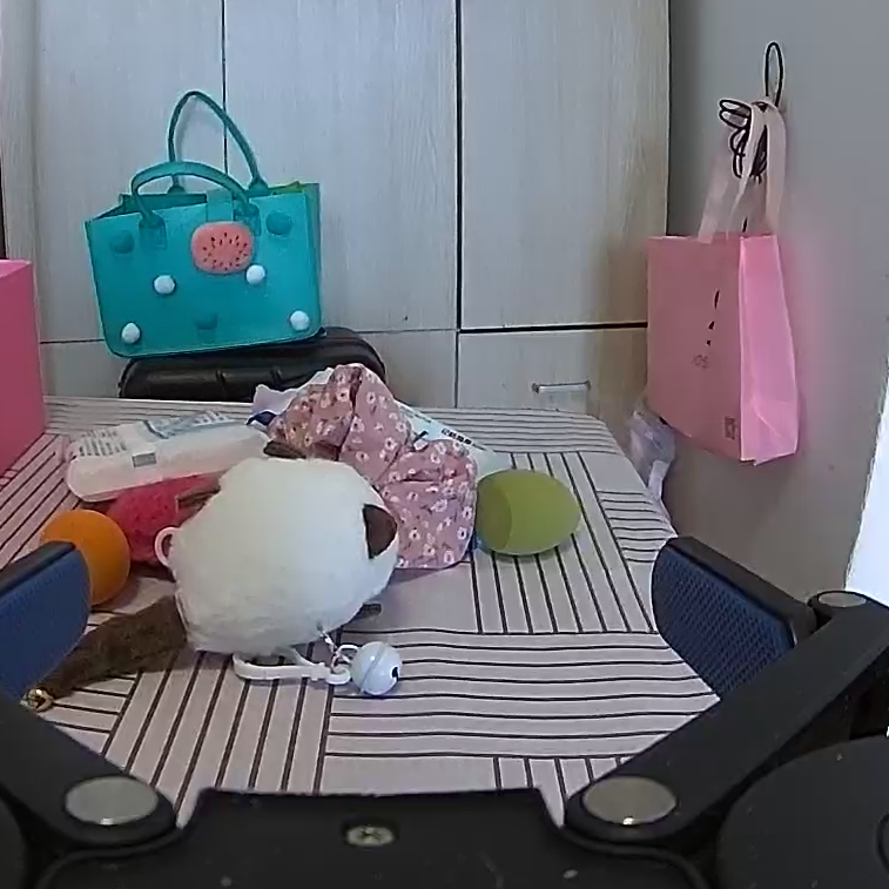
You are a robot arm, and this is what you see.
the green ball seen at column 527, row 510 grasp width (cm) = 4.8
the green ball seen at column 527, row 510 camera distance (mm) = 379
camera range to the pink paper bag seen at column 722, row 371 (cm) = 99.2
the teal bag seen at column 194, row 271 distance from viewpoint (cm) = 112.5
